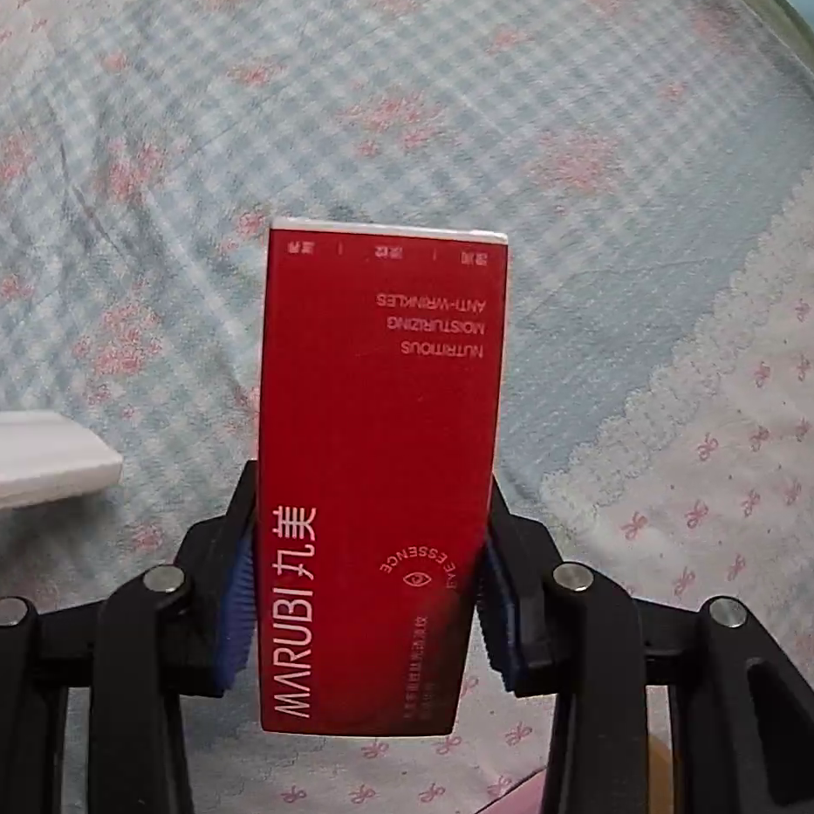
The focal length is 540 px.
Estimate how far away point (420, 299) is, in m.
0.086
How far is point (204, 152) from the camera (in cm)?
28.6
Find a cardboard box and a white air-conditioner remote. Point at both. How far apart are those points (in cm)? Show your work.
Cardboard box: at (383, 324), depth ~ 8.7 cm
White air-conditioner remote: at (53, 454), depth ~ 20.6 cm
Offset across the image ~ 15.1 cm
Depth offset = 20.6 - 8.7 = 11.9 cm
Total distance = sqrt(offset across the image**2 + depth offset**2) = sqrt(15.1**2 + 11.9**2) = 19.2 cm
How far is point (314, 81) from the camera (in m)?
0.293
